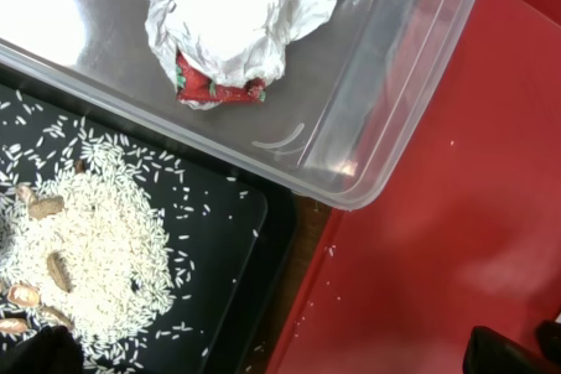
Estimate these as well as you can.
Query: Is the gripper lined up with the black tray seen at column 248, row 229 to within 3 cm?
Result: no
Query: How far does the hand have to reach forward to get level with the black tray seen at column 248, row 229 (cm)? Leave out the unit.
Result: 17.8
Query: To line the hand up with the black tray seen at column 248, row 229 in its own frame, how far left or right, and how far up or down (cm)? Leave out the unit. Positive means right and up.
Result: (-1.7, -6.9)
